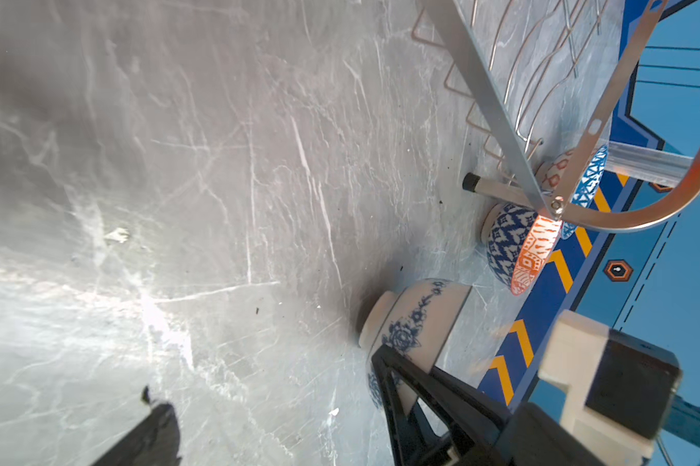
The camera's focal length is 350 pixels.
sideways move to the blue-white floral bowl near column 410, row 319 (cm; use signs: + is right): 5
jaw tips to the blue-white floral bowl near column 410, row 319 forward along the gripper's axis (cm): 13
